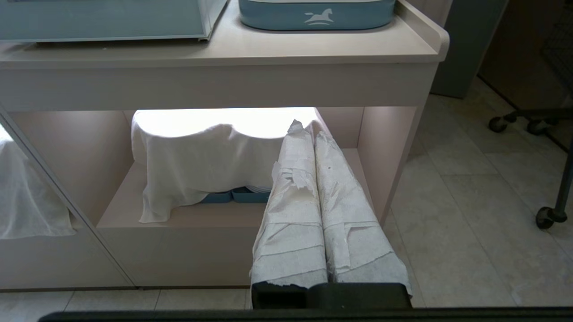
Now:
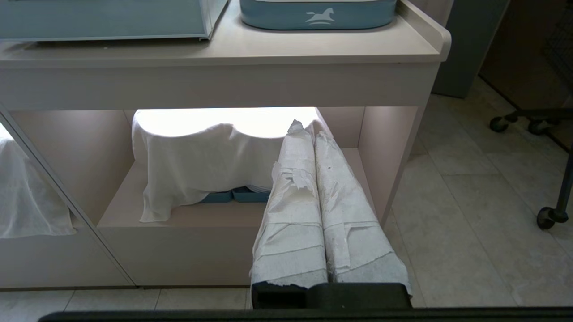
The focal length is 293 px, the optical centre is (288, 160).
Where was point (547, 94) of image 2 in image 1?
[546, 94]
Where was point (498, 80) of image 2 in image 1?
[496, 80]
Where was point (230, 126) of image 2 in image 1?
[229, 126]
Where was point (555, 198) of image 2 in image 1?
[554, 198]
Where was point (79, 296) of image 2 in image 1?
[78, 297]
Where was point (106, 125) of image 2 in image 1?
[106, 126]
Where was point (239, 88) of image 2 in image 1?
[238, 88]
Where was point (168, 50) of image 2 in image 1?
[167, 51]
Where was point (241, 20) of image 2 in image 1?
[240, 21]
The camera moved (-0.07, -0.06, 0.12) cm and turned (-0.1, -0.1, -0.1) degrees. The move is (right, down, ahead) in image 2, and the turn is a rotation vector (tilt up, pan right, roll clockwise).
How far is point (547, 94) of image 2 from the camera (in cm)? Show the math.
In image 1: (546, 94)
Lens distortion: small
Corrected for the turn = (546, 94) rotated by (0.1, 0.1, 0.1) degrees = (547, 94)
Shift in x = 547 - 547 = 0 px, too small to triangulate
Depth ~ 176.3 cm
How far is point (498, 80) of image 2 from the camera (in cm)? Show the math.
In image 1: (496, 80)
Lens distortion: small
Corrected for the turn = (496, 80) rotated by (0.1, 0.1, 0.1) degrees = (497, 80)
Shift in x = 497 - 498 = -1 px, too small to triangulate
Depth ~ 212.5 cm
